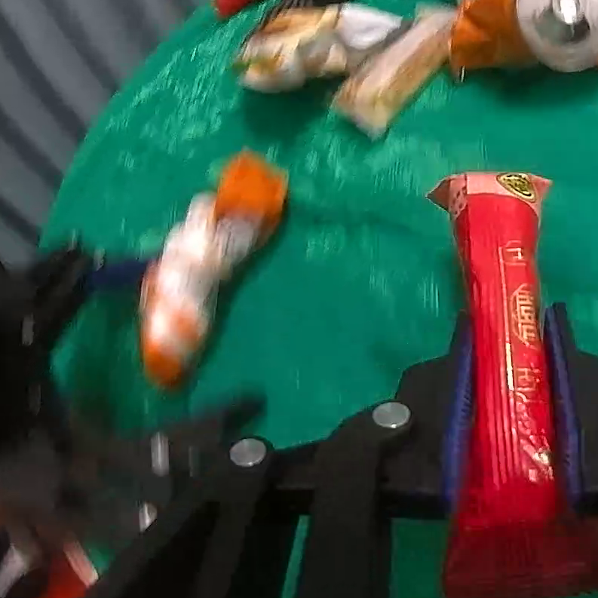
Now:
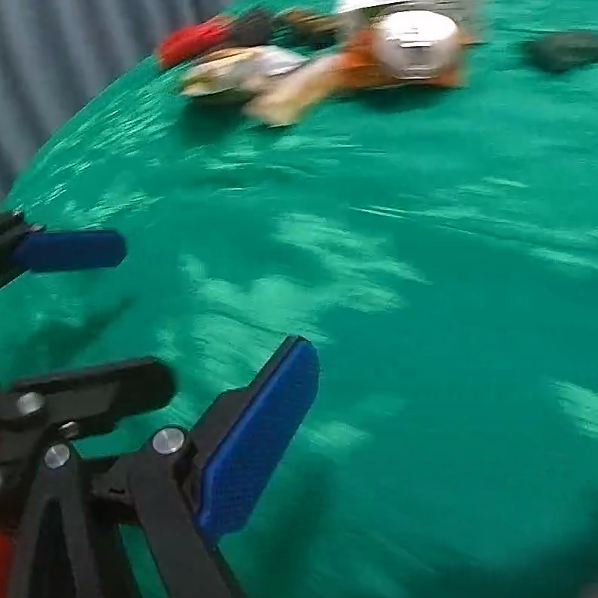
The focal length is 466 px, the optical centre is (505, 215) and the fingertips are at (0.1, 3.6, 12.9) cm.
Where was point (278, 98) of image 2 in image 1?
[367, 91]
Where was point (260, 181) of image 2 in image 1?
[357, 225]
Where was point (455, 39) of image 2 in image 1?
out of view
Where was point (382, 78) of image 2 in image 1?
[516, 59]
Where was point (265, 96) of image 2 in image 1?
[348, 85]
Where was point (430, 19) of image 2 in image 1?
out of view
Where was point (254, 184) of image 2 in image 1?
[348, 229]
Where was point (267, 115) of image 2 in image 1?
[354, 115]
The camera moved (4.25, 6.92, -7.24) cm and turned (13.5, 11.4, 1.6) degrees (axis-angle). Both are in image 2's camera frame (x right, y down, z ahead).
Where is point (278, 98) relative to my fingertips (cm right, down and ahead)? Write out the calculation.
Match in image 1: (367, 91)
Lens distortion: too large to triangulate
Depth by eye ≈ 27.7 cm
Right of the camera ≈ -15.2 cm
Down from the camera ≈ -7.8 cm
From the fingertips = (right, down, depth) − fingertips = (-15.2, -7.8, 27.7) − (0.1, 3.6, 12.9) = (-15.3, -11.4, 14.8) cm
Between the fingers? no
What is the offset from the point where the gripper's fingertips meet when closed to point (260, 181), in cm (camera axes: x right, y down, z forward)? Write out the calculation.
Match in image 1: (357, 225)
Lens distortion: significant, but it mostly cancels in the depth
With the camera's turn undone = (357, 225) rotated by (-13.5, -11.4, -1.6) degrees = (240, 350)
Parallax in y = 350 − 181 = 169 px
Pixels from centre = 350 − 215 = 135 px
Depth = (focal length × move down − pixels from centre × move ahead) ÷ parallax = (466 × 6.92 − 135 × (-7.24)) ÷ 169 = (3224.72 − (-977.4)) ÷ 169 = 4202.12 ÷ 169 = 24.9 cm
Right of the camera ≈ -14.6 cm
Down from the camera ≈ -2.0 cm
From the fingertips = (right, down, depth) − fingertips = (-14.6, -2.0, 24.9) − (0.1, 3.6, 12.9) = (-14.7, -5.6, 12.0) cm
Between the fingers? no
